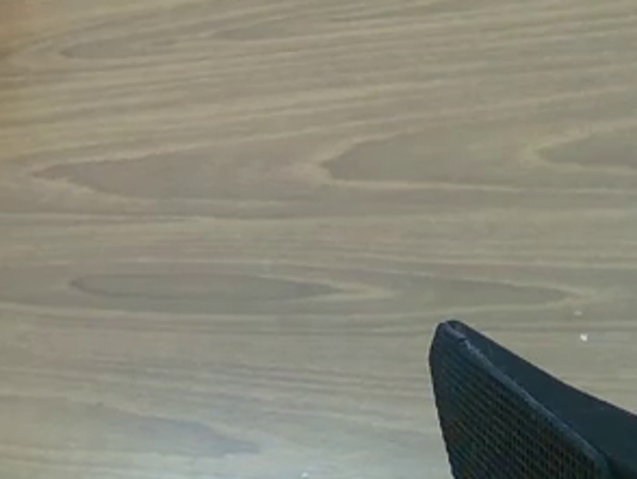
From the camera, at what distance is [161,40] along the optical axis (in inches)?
20.93

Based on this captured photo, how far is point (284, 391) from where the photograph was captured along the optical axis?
0.409m

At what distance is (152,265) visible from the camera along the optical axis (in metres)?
0.461

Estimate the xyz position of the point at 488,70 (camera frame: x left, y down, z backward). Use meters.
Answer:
(-0.086, -0.087, -0.451)

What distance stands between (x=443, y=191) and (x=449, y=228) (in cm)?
2.1

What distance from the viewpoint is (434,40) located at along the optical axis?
47.0 centimetres

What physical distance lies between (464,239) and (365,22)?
0.150m

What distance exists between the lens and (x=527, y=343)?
38.6 centimetres

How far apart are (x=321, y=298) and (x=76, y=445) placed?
0.484 feet

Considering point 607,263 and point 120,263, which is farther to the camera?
point 120,263

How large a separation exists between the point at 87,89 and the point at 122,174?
7.6 centimetres

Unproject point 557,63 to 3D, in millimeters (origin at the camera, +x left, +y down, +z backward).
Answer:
(-118, -88, -441)

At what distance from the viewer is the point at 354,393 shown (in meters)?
0.399

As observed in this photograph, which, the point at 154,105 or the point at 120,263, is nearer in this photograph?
the point at 120,263

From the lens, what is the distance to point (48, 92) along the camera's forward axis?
54.4cm

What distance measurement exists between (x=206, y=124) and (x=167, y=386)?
0.156 meters

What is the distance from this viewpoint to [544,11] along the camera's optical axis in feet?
1.499

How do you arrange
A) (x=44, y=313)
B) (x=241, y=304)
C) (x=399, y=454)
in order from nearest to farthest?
(x=399, y=454) → (x=241, y=304) → (x=44, y=313)

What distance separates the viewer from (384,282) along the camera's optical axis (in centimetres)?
41.7

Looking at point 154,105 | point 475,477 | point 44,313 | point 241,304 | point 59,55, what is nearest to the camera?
point 475,477

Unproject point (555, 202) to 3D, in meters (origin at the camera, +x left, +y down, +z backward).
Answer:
(-0.109, -0.017, -0.410)

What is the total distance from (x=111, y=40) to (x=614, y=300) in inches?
13.61

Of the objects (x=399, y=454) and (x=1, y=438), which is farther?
(x=1, y=438)
